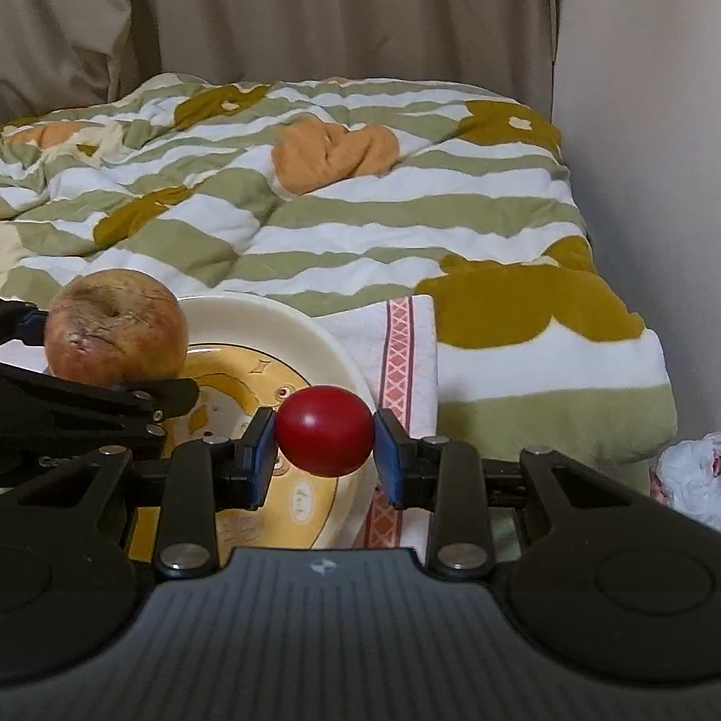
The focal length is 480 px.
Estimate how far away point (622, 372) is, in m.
0.337
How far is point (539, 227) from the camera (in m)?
0.595
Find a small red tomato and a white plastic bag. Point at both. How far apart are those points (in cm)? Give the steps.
Small red tomato: at (323, 425), depth ≈ 13.1 cm
White plastic bag: at (708, 479), depth ≈ 39.8 cm
Difference in the image plane ≈ 49.6 cm
Depth difference = 39.8 - 13.1 = 26.7 cm
Distance = √(difference in the image plane² + depth difference²) = √(49.6² + 26.7²) = 56.3 cm
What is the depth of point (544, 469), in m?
0.082
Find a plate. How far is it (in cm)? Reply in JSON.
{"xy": [253, 350], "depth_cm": 27.5}
